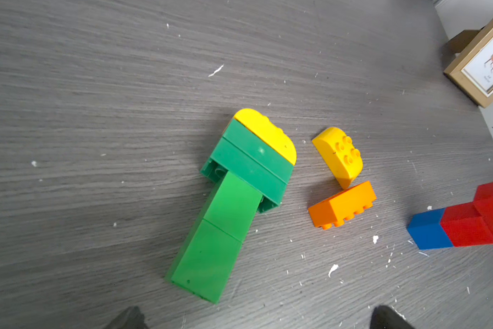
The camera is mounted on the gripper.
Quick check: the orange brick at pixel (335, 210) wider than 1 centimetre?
Yes
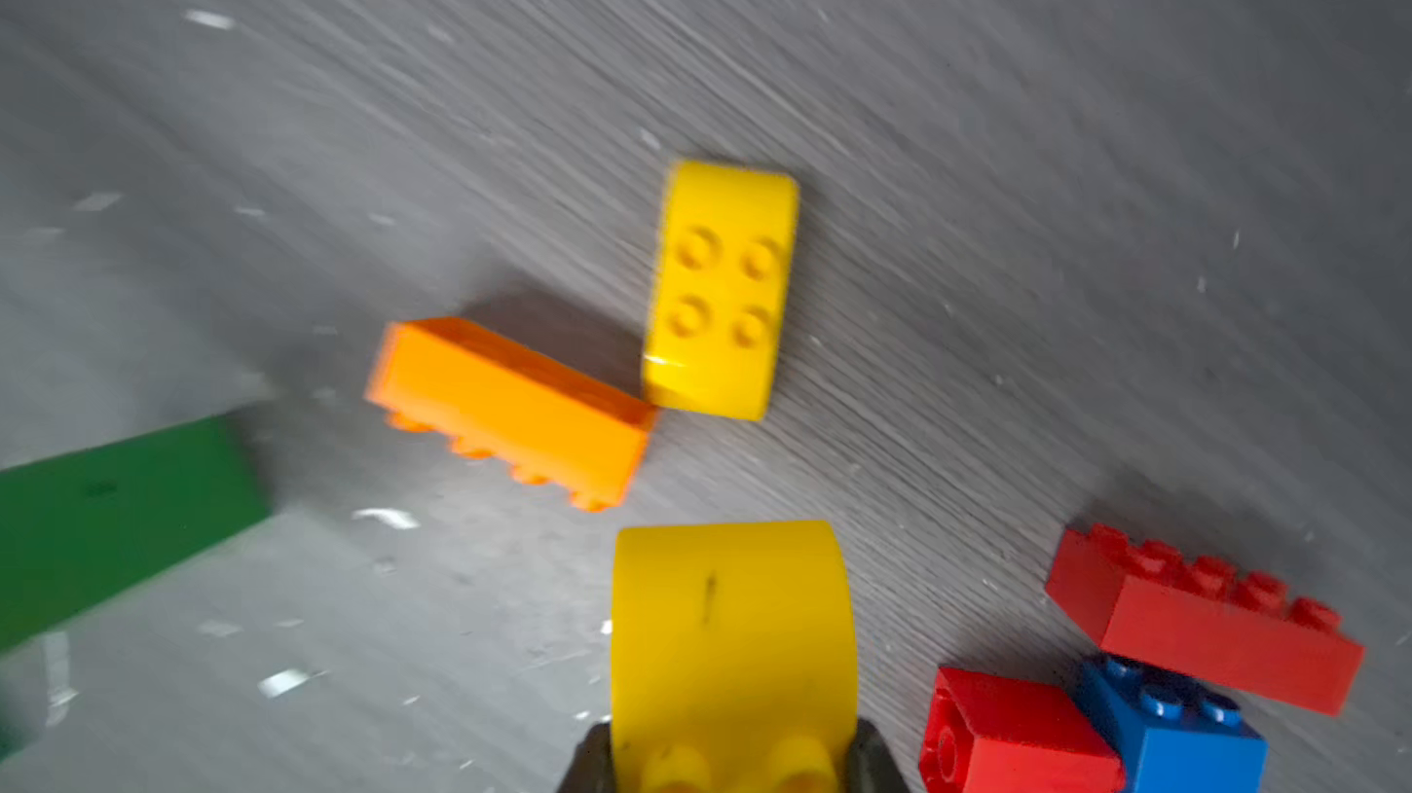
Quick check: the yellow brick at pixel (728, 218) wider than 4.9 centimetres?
No
